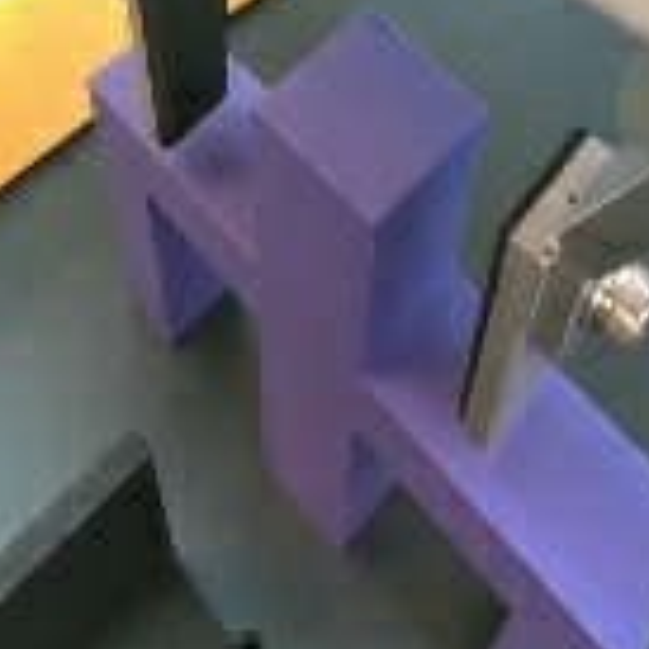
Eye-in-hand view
Which is more close to camera, the point at <641, 537> or the point at <35, 54>?

point at <641, 537>

Between the point at <641, 537> and the point at <461, 637>, how far is it? Measure in cm.

7.0

camera to the point at <2, 177> distance pls
Measure in cm.

25.0

